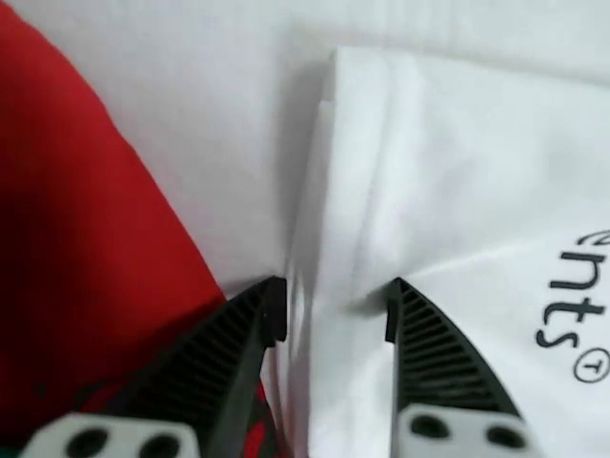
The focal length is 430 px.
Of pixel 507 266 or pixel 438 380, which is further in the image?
pixel 507 266

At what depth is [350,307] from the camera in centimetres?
13.4

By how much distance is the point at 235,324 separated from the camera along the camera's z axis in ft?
0.35

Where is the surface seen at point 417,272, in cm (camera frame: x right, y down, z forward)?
(3.8, 1.5, 13.4)

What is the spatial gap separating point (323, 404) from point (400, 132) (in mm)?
90

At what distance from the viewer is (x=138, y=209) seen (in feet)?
0.36

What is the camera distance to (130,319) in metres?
0.12

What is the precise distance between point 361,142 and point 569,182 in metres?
0.06

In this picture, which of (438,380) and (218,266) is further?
(218,266)

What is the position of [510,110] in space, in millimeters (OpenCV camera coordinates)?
(55, -29, 112)

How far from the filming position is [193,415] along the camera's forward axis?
81 millimetres

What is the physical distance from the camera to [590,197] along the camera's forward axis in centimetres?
12.1

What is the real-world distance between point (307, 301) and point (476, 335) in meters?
0.06

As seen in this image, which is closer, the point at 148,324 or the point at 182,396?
the point at 182,396

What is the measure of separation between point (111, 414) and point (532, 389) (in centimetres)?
14.4

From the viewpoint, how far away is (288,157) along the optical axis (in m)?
0.12

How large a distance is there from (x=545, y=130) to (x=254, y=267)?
0.09 m

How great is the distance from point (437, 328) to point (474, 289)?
0.04 metres

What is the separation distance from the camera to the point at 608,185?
12.0cm

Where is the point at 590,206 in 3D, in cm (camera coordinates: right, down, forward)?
(8.3, -0.5, 12.3)

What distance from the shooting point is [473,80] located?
10.9 centimetres
